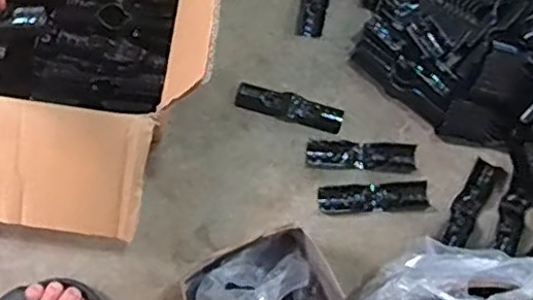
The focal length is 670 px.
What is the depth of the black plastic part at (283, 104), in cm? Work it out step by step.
Opposite edges: (235, 92), (343, 121)
Actual span: about 13.5 cm
Apparent span = sqrt((343 - 235)^2 + (121 - 92)^2) = 112 px
Depth = focal length * actual span / apparent span = 670 * 13.5 / 112 = 80.8 cm
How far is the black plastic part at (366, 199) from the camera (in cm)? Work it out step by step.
Opposite edges: (317, 201), (427, 195)
Actual span: about 13.1 cm
Apparent span = sqrt((427 - 317)^2 + (201 - 195)^2) = 110 px
Depth = focal length * actual span / apparent span = 670 * 13.1 / 110 = 79.8 cm
